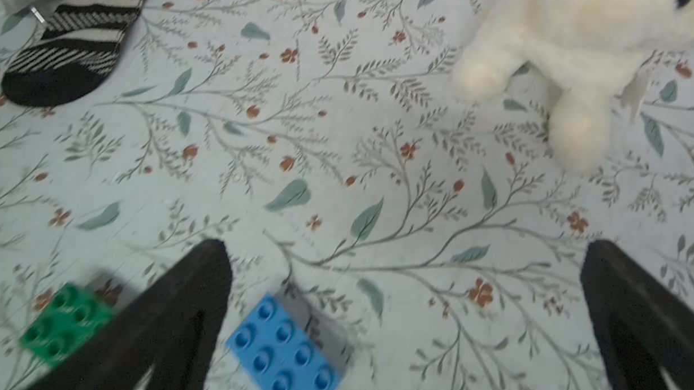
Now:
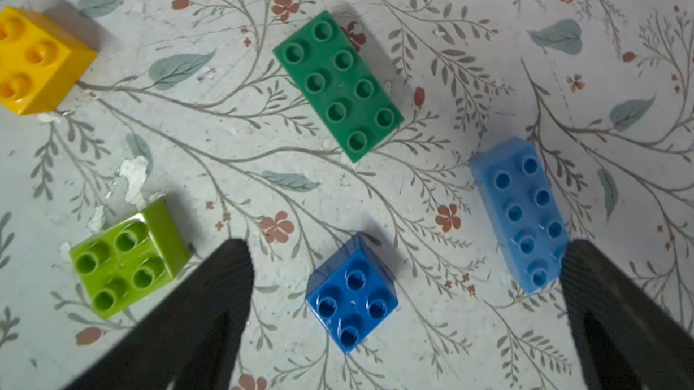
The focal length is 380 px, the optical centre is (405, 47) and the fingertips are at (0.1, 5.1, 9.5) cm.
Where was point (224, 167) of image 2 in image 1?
out of view
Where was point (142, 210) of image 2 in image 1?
out of view
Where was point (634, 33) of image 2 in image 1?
[349, 161]
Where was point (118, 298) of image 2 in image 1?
out of view
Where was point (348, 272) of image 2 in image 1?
out of view
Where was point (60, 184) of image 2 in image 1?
out of view
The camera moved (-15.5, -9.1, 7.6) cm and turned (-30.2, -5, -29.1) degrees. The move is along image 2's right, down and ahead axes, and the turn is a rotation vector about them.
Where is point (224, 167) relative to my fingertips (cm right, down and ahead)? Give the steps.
Match in image 1: out of view, so can't triangulate
Depth by eye ~ 19.0 cm
Right of the camera ~ -9.1 cm
Down from the camera ~ 5.6 cm
From the fingertips = (right, down, depth) - fingertips = (-9.1, 5.6, 19.0) - (0.1, 5.1, 9.5) = (-9.2, 0.5, 9.5) cm
Between the fingers? no
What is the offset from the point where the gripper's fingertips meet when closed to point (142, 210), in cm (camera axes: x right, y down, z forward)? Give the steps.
Match in image 1: out of view, so can't triangulate
Depth by eye ~ 16.6 cm
Right of the camera ~ -11.5 cm
Down from the camera ~ 6.7 cm
From the fingertips = (right, down, depth) - fingertips = (-11.5, 6.7, 16.6) - (0.1, 5.1, 9.5) = (-11.6, 1.6, 7.1) cm
Between the fingers? no
